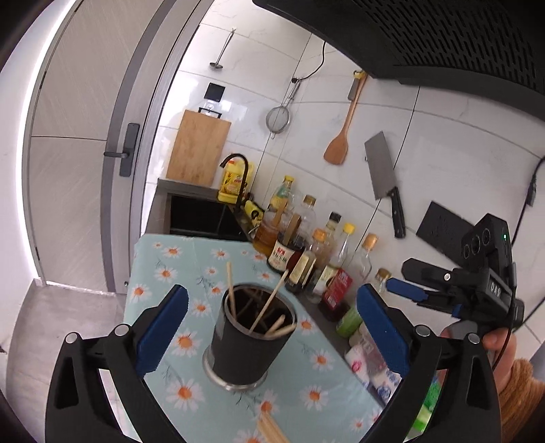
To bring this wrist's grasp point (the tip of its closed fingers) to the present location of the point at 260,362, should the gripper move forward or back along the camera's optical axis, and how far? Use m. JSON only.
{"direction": "forward", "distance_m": 0.120}

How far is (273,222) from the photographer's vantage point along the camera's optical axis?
701 millimetres

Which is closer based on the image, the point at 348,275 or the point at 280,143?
the point at 348,275

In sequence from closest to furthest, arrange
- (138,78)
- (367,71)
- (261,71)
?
1. (367,71)
2. (138,78)
3. (261,71)

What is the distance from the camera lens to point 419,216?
401mm

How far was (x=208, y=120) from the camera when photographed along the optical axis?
0.908 metres

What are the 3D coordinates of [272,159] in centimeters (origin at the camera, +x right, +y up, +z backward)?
(-0.8, 34.8, -102.8)

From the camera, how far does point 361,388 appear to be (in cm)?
32.5

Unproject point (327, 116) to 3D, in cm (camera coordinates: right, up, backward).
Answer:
(20.1, 42.3, -70.3)

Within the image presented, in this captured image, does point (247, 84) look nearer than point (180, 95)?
No

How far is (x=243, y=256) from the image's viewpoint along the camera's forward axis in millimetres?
684

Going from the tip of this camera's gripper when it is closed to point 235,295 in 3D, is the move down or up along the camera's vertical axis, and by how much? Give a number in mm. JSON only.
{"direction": "down", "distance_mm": 63}

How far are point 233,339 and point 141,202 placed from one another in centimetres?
104.2

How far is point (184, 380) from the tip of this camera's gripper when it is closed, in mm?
287

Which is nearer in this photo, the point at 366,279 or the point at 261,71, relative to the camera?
the point at 366,279

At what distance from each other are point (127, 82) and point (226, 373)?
119.6 centimetres

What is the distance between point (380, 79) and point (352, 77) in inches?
5.58

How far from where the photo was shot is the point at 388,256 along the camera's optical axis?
1.528ft

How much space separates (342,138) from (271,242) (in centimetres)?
42.6

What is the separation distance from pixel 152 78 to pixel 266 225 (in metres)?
0.912

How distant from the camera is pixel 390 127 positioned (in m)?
0.473

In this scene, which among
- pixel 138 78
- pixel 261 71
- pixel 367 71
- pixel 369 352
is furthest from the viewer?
pixel 261 71

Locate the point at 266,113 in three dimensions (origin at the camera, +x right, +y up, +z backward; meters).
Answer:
(-0.044, 0.618, -1.020)

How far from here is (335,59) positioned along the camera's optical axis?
67.2 cm

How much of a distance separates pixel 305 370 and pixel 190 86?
3.842ft

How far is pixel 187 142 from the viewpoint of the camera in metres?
0.916

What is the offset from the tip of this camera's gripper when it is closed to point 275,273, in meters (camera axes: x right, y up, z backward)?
(0.005, -0.107, -0.528)
